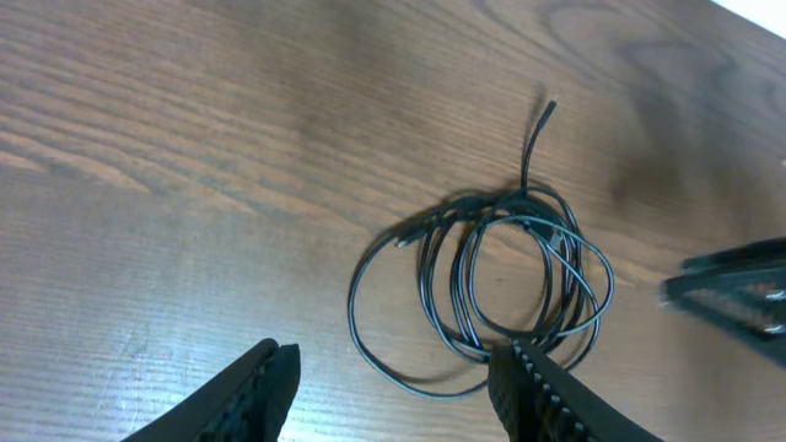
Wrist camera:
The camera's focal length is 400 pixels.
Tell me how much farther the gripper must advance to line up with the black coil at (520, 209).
26 cm
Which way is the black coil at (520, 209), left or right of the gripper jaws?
right
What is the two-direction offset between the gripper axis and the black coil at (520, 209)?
11 cm right, 8 cm down
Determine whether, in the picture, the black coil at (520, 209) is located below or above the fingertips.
above
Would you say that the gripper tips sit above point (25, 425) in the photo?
yes
